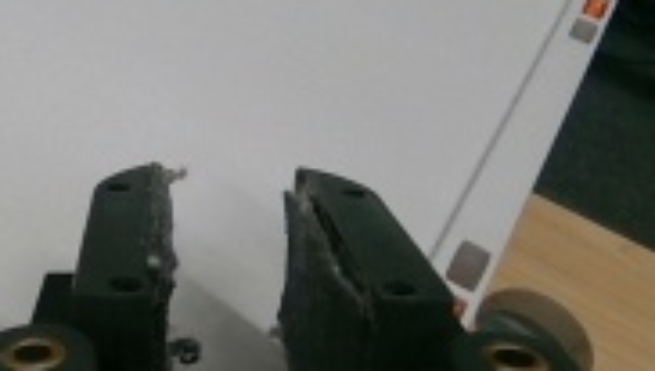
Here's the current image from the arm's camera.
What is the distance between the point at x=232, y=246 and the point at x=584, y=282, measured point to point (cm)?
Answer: 28
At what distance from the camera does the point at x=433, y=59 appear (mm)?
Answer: 178
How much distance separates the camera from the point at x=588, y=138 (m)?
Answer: 1.57
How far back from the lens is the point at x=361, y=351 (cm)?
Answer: 7
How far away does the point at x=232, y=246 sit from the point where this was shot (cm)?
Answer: 13
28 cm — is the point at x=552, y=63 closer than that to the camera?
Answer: yes
